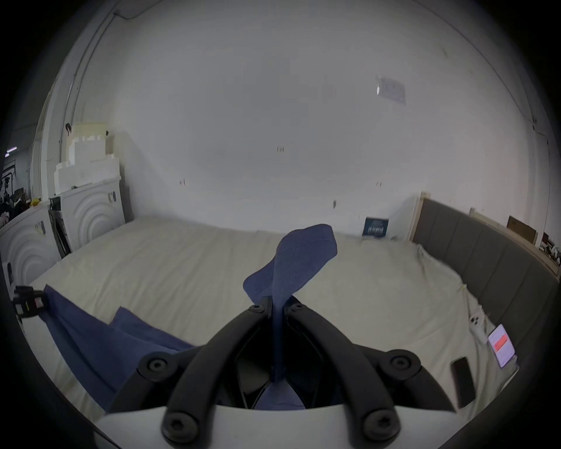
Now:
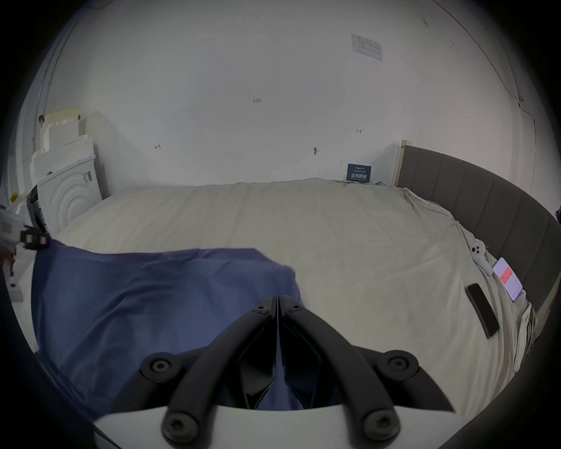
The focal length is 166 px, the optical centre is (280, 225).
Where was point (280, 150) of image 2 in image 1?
[300, 201]
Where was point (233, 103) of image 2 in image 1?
[258, 151]
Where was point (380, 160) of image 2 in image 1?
[398, 214]
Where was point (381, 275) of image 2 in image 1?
hidden
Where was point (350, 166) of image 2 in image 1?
[367, 219]
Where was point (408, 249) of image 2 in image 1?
[405, 325]
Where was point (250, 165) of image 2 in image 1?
[270, 213]
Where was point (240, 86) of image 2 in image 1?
[265, 132]
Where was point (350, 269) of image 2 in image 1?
hidden
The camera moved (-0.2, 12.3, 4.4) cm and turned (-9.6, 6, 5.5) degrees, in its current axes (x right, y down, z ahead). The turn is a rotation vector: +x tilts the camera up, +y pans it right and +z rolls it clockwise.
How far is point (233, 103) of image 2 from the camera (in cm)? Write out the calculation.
Same point in image 1: (258, 151)
Lens distortion: too large to triangulate
Depth by eye: about 72.7 cm
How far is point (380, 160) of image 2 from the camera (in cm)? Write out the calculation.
Same point in image 1: (398, 214)
Lens distortion: too large to triangulate
Depth by eye: about 92.8 cm
